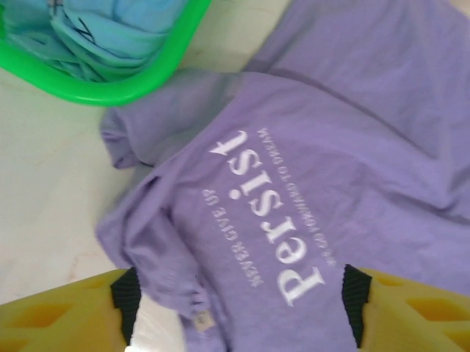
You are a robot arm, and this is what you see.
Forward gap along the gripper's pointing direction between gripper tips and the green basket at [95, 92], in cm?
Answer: About 13.2 cm
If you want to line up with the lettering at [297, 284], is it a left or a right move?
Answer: Right
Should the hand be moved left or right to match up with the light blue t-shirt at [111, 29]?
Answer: Left
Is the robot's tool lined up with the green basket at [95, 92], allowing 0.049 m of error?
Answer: No
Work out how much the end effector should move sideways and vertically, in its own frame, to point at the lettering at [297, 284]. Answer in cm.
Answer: 6.6 cm to the right / 17.3 cm down
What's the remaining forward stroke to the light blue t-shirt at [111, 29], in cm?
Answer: About 19.8 cm
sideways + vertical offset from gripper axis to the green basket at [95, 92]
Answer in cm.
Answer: 9.9 cm to the left / 3.8 cm up
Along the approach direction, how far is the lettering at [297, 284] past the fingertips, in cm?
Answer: About 16.4 cm
